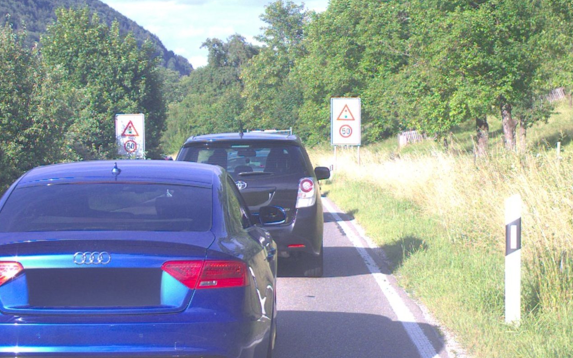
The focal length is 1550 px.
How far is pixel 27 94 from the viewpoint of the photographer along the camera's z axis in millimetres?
43791

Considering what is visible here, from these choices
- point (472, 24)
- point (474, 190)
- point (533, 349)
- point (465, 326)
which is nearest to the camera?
point (533, 349)

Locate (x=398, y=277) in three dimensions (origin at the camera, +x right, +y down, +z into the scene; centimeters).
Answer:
(125, 109, 1734)

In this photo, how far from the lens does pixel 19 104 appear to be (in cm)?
4353

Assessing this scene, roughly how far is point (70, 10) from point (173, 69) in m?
5.71

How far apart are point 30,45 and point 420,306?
32.0 meters

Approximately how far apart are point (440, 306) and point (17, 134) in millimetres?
31414

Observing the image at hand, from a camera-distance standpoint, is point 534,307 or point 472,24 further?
point 472,24

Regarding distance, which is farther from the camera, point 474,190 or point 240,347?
point 474,190

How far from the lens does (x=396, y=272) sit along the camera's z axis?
1825cm

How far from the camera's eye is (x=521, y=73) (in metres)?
38.8

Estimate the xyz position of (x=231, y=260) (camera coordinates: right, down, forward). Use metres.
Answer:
(-0.28, 0.42, 7.97)

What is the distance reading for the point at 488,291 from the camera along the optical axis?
13.7m

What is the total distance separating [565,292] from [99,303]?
585 cm

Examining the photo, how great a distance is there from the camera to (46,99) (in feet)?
145

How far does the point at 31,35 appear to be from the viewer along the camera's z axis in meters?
44.5

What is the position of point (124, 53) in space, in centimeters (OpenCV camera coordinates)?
(-775, -597, 7458)

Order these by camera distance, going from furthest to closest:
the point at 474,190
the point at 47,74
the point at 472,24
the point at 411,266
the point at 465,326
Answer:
the point at 47,74 > the point at 472,24 > the point at 474,190 > the point at 411,266 > the point at 465,326

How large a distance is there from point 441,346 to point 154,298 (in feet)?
13.2

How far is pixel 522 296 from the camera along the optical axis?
1246 centimetres

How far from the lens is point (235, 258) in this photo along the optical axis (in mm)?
7917

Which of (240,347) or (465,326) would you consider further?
(465,326)

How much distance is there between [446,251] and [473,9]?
2016 cm
